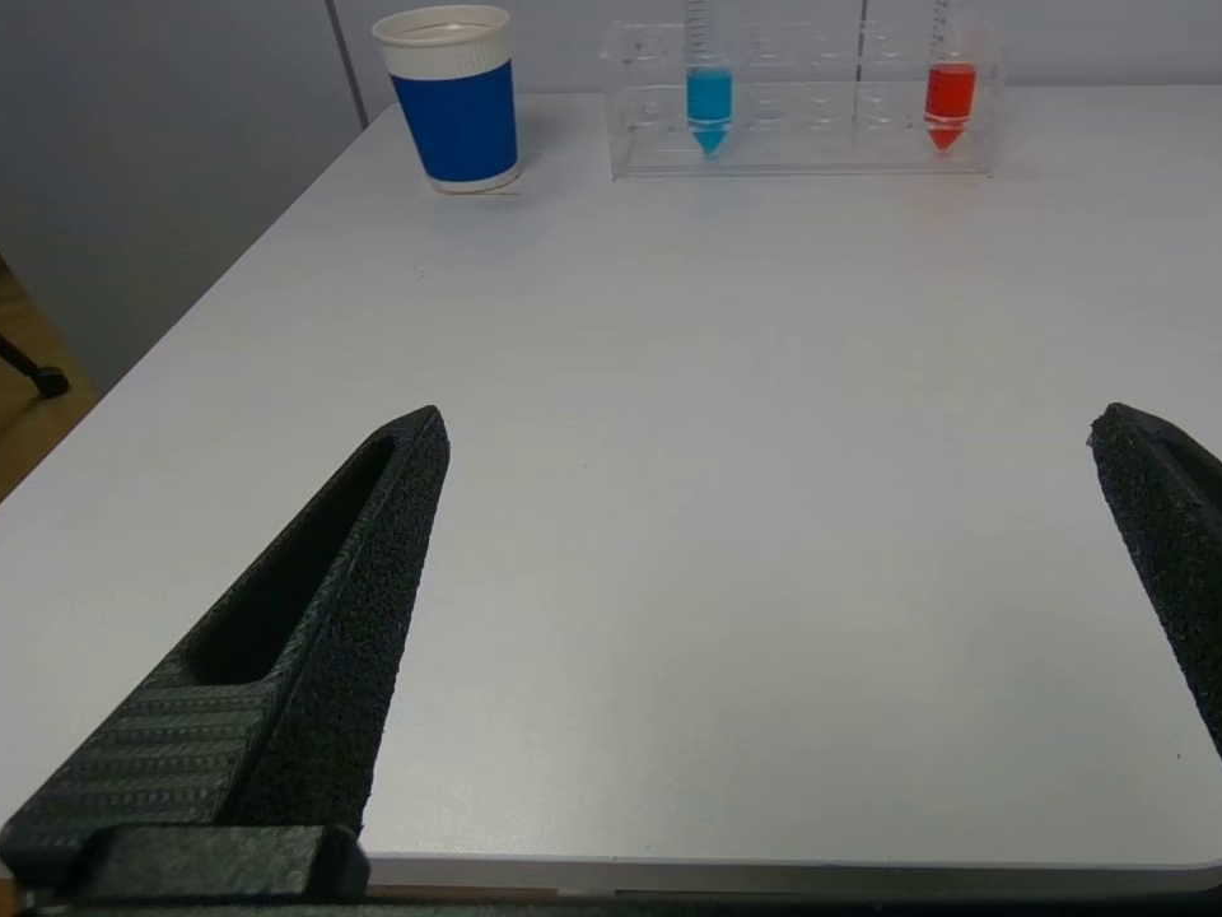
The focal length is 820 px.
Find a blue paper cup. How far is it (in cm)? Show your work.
Position in the image: (444, 46)
Opposite edges: (402, 102), (513, 95)
Apparent size = √((513 - 402)² + (102 - 95)²) = 111 px
Real size ≈ 6.4 cm
Distance = focal length · real size / apparent size = 820 · 6.4 / 111 = 47.3 cm
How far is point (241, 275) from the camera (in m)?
0.444
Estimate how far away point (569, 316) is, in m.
0.399
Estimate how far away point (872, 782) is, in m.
0.218
